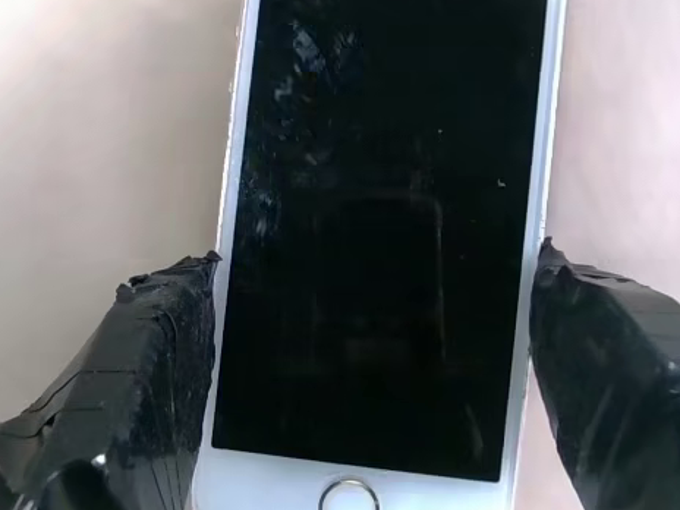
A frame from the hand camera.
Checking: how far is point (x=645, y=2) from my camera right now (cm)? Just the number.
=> 11.0
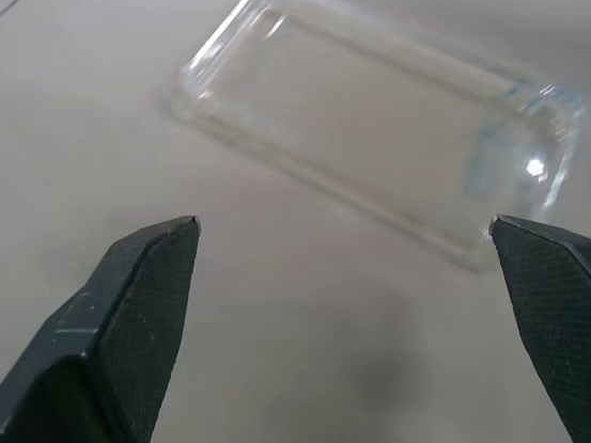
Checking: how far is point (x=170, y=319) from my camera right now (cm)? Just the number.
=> 8.1
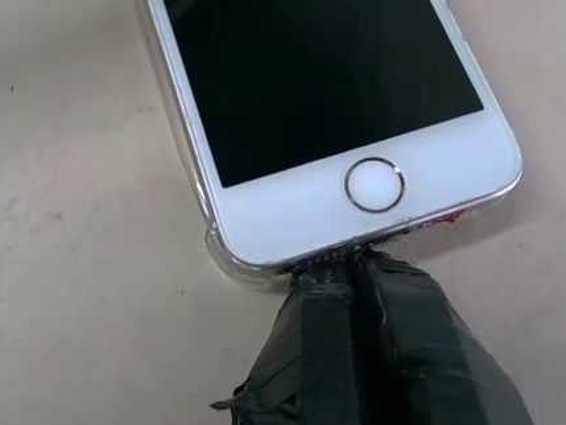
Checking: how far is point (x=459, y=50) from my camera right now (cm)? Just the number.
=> 10.8
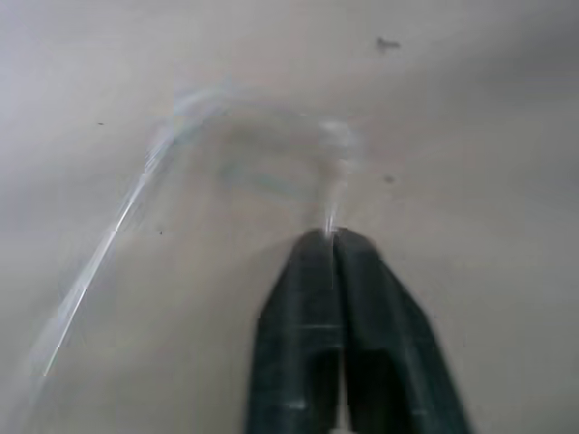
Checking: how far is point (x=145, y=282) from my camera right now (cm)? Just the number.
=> 10.3
